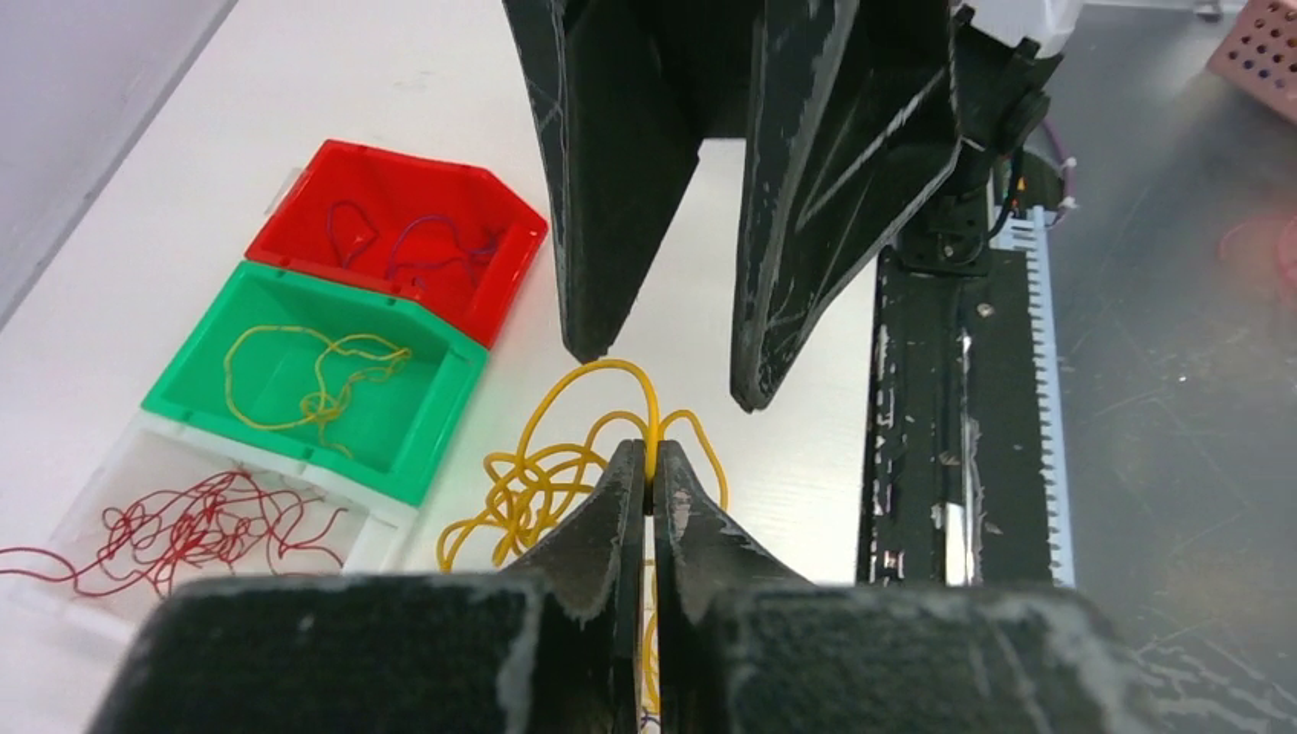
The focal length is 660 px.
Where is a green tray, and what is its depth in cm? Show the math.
Location: (425, 396)
Opposite edges: (198, 327), (457, 420)
Apparent size = sqrt((457 - 198)^2 + (420 - 327)^2) = 275 px
Actual size: about 18.2 cm
Distance from the camera = focal length * actual size / apparent size = 660 * 18.2 / 275 = 43.7 cm
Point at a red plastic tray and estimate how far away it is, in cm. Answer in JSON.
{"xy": [403, 225], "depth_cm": 56.2}
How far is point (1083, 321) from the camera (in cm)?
49.9
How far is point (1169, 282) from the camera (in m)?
0.511
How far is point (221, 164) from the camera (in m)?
0.616
